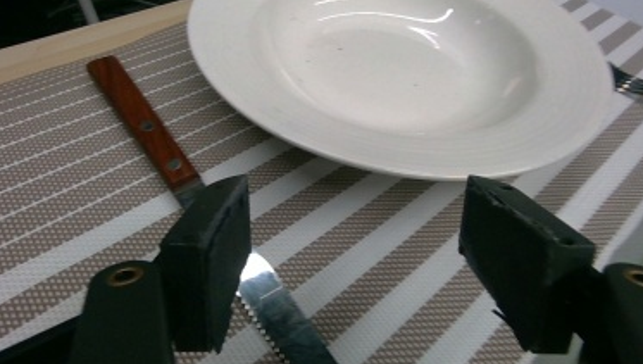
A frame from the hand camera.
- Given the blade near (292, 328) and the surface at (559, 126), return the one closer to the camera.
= blade near (292, 328)
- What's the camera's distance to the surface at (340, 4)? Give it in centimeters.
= 23
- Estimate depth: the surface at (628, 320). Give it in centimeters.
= 5
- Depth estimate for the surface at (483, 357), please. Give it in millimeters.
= 127
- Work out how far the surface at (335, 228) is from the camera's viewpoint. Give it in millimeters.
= 154
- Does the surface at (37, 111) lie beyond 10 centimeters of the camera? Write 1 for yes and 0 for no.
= 1
